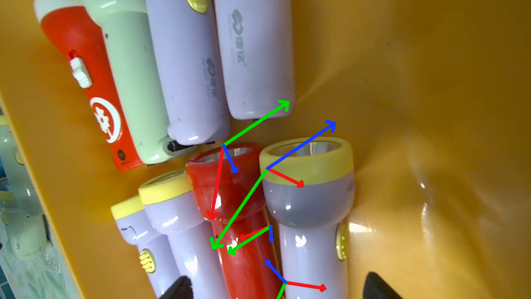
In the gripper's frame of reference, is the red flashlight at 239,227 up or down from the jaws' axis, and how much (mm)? The gripper-frame vertical offset from the gripper line to the red flashlight at 239,227 comes out to 3 millimetres up.
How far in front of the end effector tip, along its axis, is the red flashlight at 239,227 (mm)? The approach depth from the fingertips to the red flashlight at 239,227 is about 28 millimetres.
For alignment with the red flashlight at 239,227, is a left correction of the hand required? Yep.
